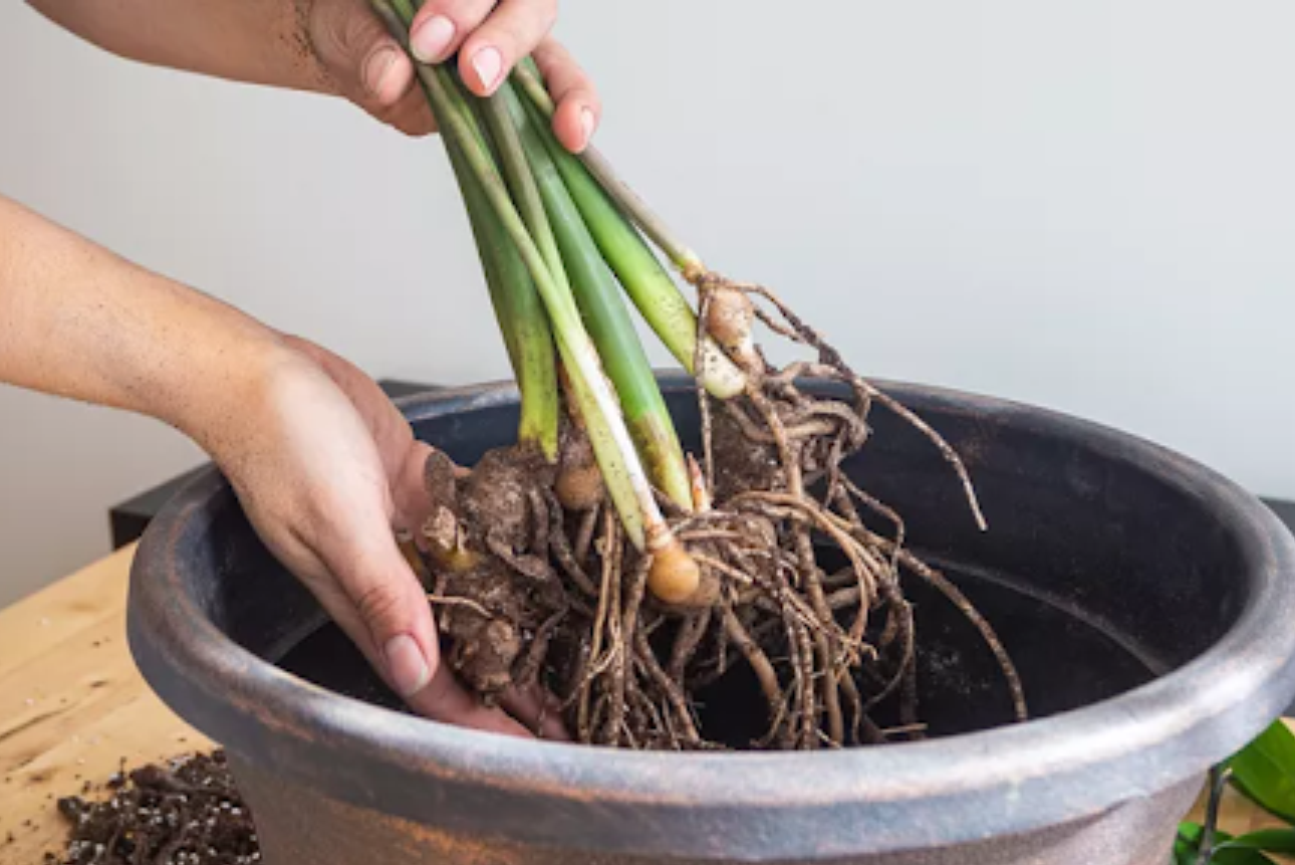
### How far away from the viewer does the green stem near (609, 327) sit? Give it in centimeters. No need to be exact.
71

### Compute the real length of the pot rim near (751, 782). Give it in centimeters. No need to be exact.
28

